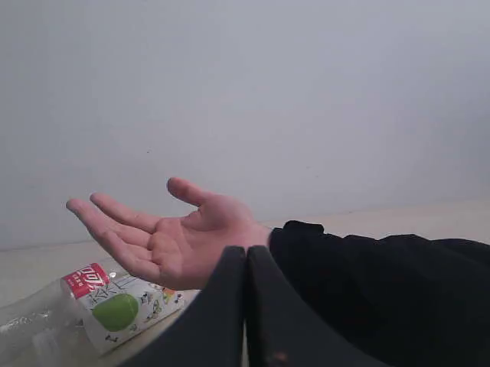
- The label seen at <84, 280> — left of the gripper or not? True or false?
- true
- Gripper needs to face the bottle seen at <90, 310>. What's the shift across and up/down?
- 168 mm left; 219 mm down
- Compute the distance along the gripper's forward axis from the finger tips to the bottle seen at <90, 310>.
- about 240 mm
